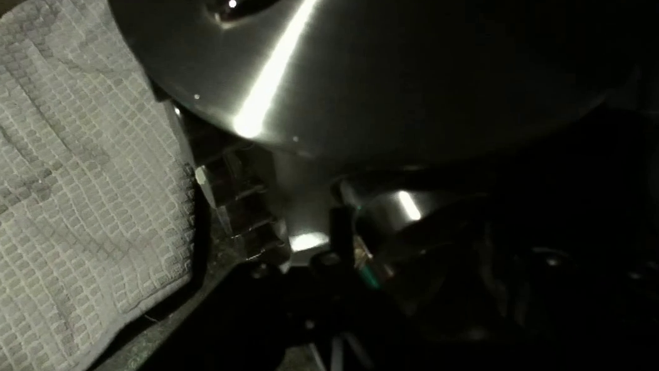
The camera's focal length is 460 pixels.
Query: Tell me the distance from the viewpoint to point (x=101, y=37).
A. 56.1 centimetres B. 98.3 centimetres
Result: A
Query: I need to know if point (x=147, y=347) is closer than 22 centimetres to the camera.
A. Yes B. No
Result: B
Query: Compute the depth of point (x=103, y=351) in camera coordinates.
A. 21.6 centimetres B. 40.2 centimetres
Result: B
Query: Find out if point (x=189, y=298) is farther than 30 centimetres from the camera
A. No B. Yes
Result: B
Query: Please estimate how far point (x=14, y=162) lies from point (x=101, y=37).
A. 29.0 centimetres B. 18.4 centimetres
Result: B
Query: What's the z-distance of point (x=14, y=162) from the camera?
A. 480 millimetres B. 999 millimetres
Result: A
